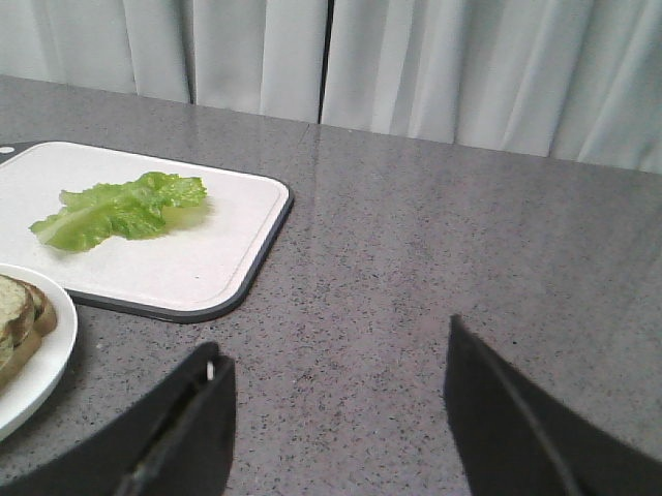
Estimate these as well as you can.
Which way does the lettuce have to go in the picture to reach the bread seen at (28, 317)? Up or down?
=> down
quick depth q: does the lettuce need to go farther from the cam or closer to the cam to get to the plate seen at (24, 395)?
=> closer
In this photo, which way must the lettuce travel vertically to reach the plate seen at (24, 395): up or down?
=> down
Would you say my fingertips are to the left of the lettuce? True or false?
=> false
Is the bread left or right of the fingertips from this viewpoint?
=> left
